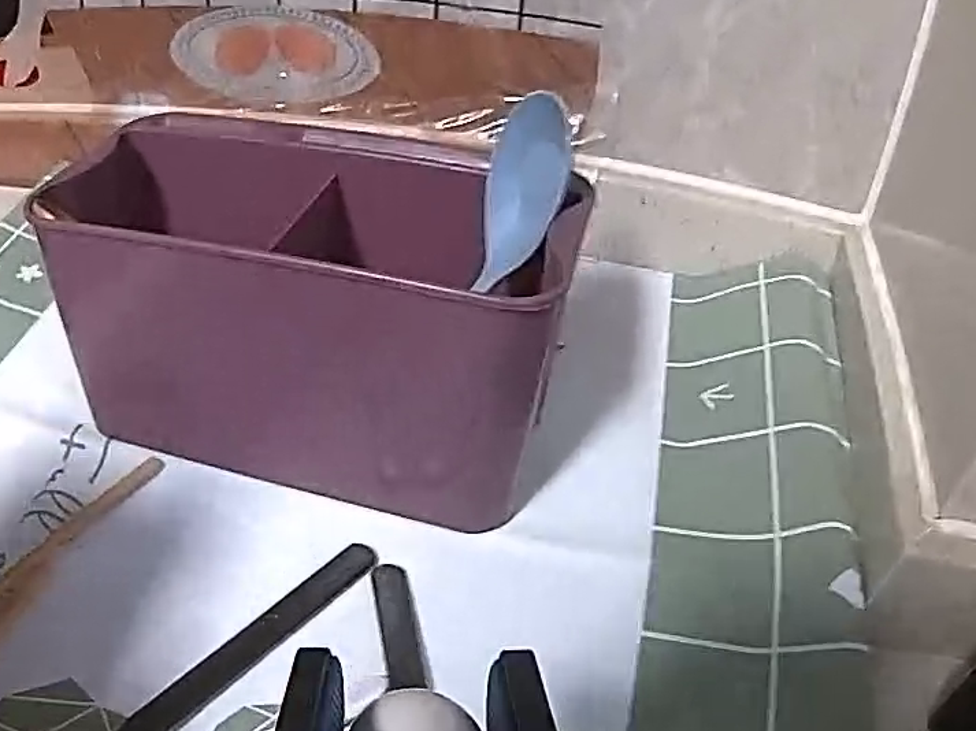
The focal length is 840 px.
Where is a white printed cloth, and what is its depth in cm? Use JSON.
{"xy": [556, 512], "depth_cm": 31.4}
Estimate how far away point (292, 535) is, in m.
0.305
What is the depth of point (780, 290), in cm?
36.9
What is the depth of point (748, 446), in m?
0.322
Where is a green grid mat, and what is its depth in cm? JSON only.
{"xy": [748, 485], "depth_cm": 31.2}
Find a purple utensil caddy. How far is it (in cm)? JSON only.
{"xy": [310, 348], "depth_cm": 26.3}
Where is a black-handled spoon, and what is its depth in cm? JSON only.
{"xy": [200, 690], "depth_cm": 26.1}
